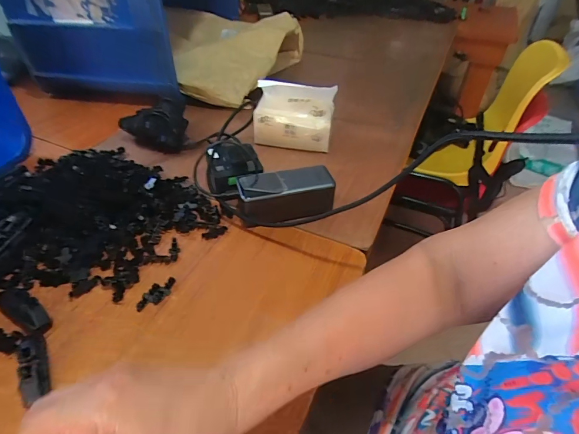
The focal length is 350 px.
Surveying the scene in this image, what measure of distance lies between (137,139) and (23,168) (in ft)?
0.572

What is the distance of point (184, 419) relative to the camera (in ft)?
0.721

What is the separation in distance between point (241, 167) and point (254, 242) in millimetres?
113

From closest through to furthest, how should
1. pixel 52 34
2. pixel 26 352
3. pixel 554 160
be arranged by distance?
pixel 26 352, pixel 52 34, pixel 554 160

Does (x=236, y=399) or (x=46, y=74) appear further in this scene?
(x=46, y=74)

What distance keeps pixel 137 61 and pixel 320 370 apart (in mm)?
669

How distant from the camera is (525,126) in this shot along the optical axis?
795 millimetres

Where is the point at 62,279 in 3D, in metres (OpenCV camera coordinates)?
(-0.261, 0.072, 0.410)

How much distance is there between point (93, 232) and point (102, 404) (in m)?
0.282

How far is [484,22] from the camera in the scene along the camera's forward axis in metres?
1.372

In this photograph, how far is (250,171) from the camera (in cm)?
49.8

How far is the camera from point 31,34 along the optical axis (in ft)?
2.227

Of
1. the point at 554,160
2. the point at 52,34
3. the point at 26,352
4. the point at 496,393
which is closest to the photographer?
the point at 496,393

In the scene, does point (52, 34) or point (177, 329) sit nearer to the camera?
point (177, 329)

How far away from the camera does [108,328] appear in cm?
37.2

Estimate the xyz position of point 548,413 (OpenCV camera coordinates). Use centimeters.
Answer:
(14.2, 10.8, 19.4)

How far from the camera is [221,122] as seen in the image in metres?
0.732

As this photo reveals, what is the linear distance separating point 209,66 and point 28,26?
33.9cm

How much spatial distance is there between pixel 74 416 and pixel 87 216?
0.300m

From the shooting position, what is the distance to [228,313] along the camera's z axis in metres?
0.390

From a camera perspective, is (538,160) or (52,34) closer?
(52,34)

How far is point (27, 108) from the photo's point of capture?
71.8 centimetres

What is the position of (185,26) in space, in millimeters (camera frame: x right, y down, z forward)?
(-305, -561, 1017)
